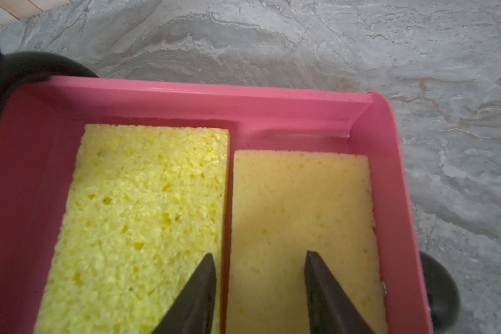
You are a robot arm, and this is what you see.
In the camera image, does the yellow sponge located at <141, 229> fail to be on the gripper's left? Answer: no
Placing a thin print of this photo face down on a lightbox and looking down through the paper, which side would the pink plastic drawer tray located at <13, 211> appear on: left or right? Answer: right
